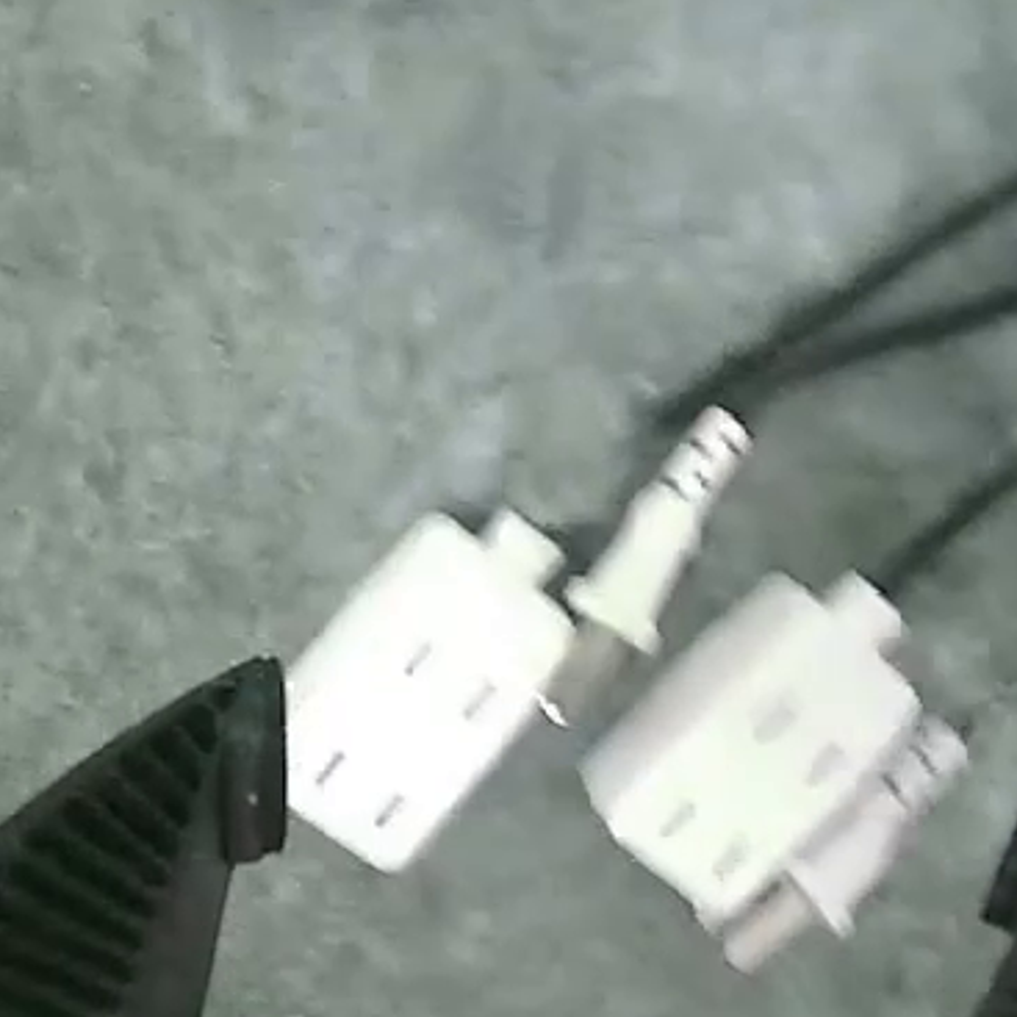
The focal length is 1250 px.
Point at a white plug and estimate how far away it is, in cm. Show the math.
Pixel: (660, 536)
Edge pixels: (605, 629), (707, 408)
Size in pixels = sqrt((707 - 605)**2 + (629 - 408)**2) = 243 px
Actual size ~ 3.9 cm
Depth = focal length * actual size / size in pixels = 1250 * 3.9 / 243 = 20.1 cm
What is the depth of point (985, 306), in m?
0.196
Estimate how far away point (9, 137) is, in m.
0.179
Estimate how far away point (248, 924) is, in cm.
21.7
